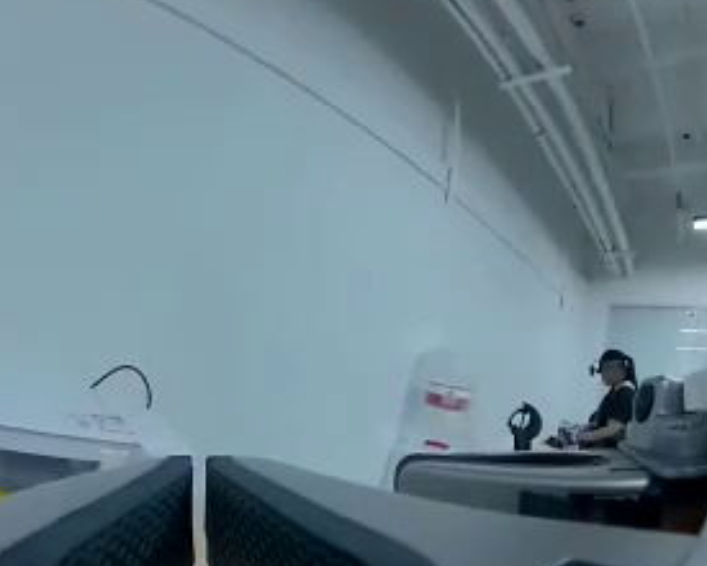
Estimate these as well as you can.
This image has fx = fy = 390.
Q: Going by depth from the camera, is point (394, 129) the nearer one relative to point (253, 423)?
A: No
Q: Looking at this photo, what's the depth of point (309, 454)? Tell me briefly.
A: Maybe 1.34 m.
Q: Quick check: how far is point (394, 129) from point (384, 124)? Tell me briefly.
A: approx 0.08 m
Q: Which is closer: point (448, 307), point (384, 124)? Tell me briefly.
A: Should be point (384, 124).
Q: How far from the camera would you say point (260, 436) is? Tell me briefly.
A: Depth: 1.17 m.
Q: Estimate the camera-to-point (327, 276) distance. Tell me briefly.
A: It's roughly 1.39 m from the lens.
